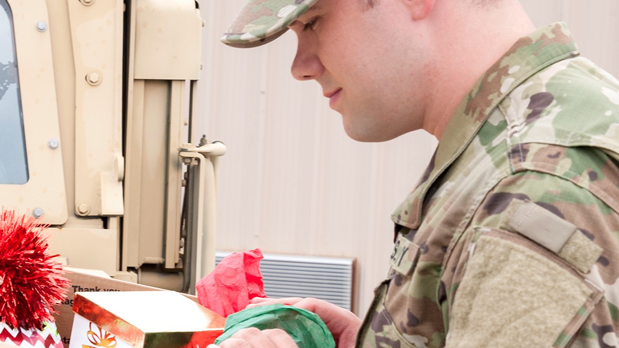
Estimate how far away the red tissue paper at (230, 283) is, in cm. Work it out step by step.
Edges: (197, 297), (263, 256)
Physical span ≈ 10.9 cm
Apparent span = √((263 - 197)² + (297 - 256)²) = 78 px
Focal length ≈ 1280 px
Depth = focal length × physical span / apparent span = 1280 × 10.9 / 78 = 178.9 cm
